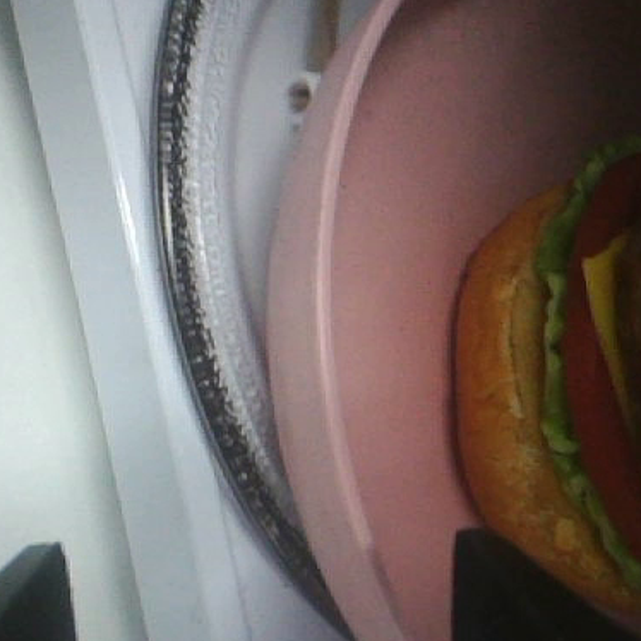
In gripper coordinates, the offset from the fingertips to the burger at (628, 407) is 7.9 centimeters right, 0.1 centimeters up and 6.2 centimeters forward.
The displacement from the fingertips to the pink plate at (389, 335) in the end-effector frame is 3.4 centimeters right, 0.9 centimeters up and 8.8 centimeters forward.
